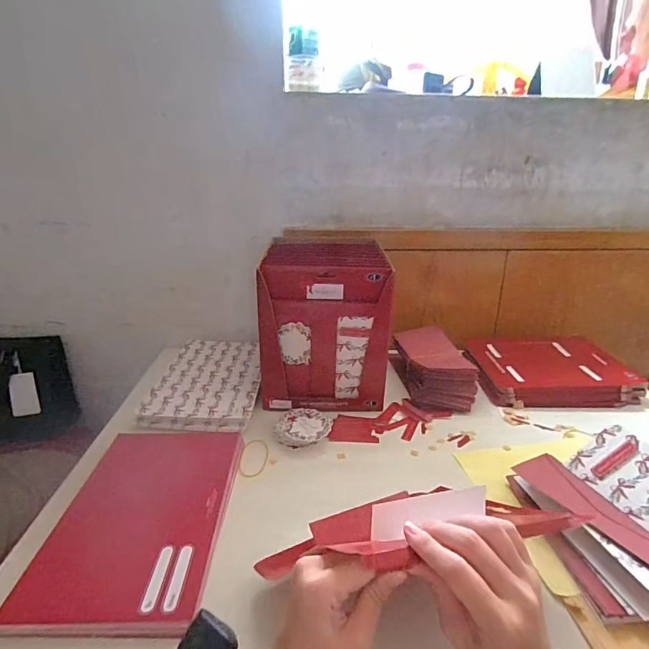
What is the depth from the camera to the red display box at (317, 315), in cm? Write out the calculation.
Opposite edges: (325, 240), (325, 410)
Real size parallel to the image plane ≈ 27.7 cm
Size in the image = 410 - 240 = 170 px
Focal length ≈ 410 px
Distance from the camera = focal length * real size / size in the image = 410 * 27.7 / 170 = 66.8 cm
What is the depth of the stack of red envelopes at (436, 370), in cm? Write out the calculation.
Opposite edges: (436, 327), (436, 411)
Real size parallel to the image plane ≈ 15.4 cm
Size in the image = 411 - 327 = 84 px
Distance from the camera = focal length * real size / size in the image = 410 * 15.4 / 84 = 75.2 cm
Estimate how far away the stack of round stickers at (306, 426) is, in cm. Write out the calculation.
Opposite edges: (273, 428), (331, 428)
Real size parallel to the image plane ≈ 8.7 cm
Size in the image = 331 - 273 = 58 px
Distance from the camera = focal length * real size / size in the image = 410 * 8.7 / 58 = 61.5 cm
